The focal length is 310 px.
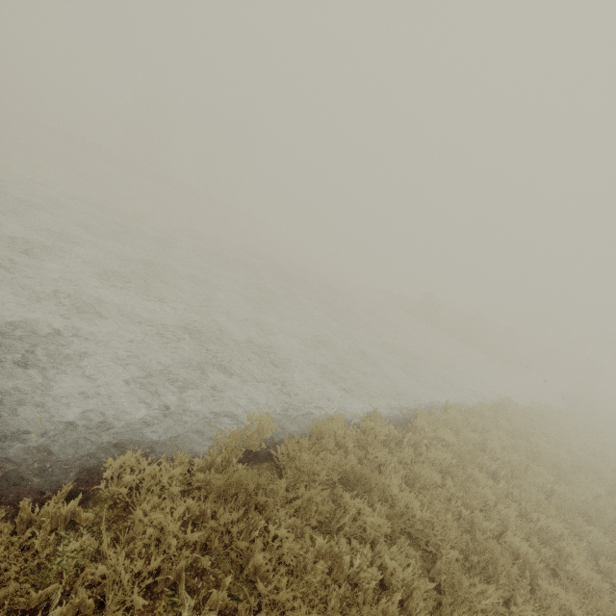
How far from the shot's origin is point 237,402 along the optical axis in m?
6.36

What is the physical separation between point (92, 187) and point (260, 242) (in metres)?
16.2

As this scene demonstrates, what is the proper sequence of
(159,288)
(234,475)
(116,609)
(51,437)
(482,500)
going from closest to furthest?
(116,609)
(234,475)
(51,437)
(482,500)
(159,288)

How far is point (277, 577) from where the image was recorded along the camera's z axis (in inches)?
124

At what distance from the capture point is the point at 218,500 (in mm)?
3984

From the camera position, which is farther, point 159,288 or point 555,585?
point 159,288

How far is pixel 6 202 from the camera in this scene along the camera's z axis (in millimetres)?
11117

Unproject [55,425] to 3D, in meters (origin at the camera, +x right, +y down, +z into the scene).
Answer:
(-3.41, 1.59, 4.16)

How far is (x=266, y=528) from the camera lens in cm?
393

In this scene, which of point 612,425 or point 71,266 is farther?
point 612,425

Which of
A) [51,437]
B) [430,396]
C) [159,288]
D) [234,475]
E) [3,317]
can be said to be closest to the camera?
[234,475]

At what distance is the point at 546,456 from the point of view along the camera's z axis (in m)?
8.78

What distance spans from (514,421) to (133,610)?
1213 centimetres

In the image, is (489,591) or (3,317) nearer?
(489,591)

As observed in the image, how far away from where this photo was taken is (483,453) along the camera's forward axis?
8.82 m

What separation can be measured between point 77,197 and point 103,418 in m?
17.0

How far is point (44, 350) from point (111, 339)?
3.97 ft

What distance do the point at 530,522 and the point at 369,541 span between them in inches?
177

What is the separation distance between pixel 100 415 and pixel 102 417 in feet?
0.17

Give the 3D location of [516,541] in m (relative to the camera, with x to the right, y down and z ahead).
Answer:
(3.57, 3.99, 5.27)
